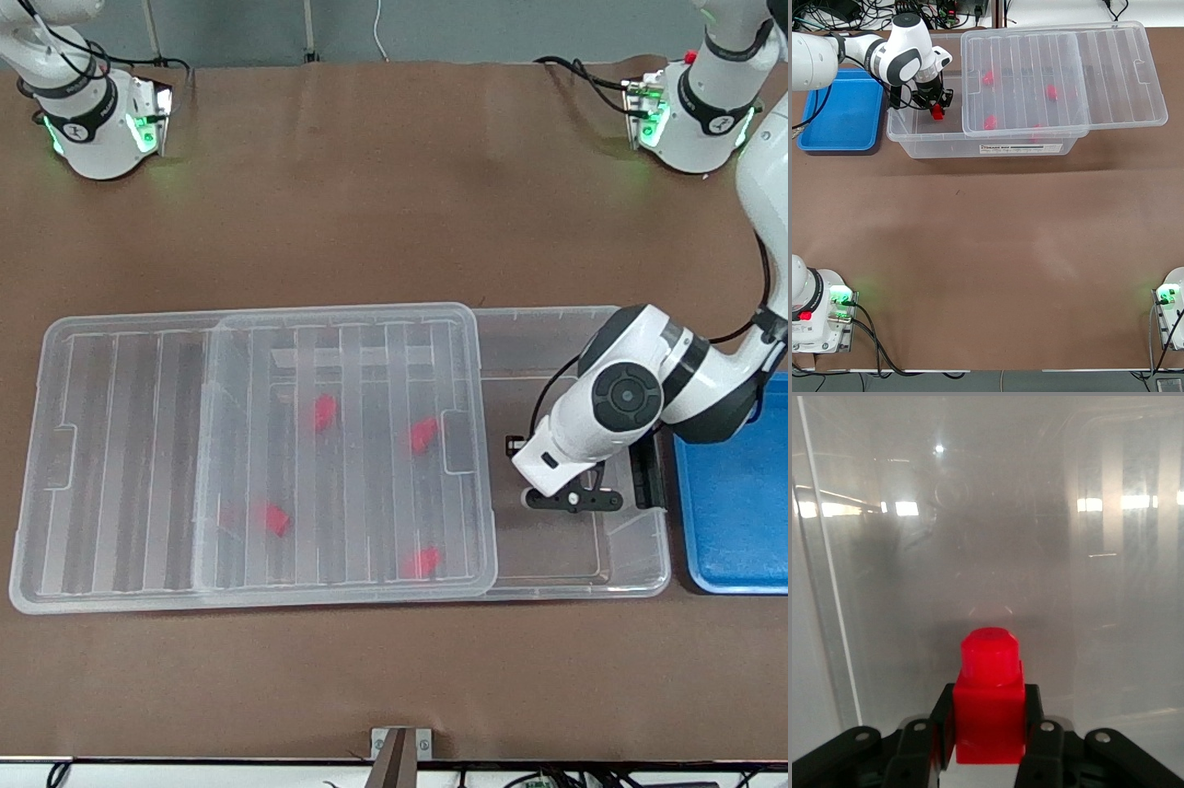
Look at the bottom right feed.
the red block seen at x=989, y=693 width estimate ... 3.1 centimetres
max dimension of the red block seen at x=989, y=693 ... 6.1 centimetres
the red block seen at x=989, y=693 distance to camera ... 13.3 centimetres
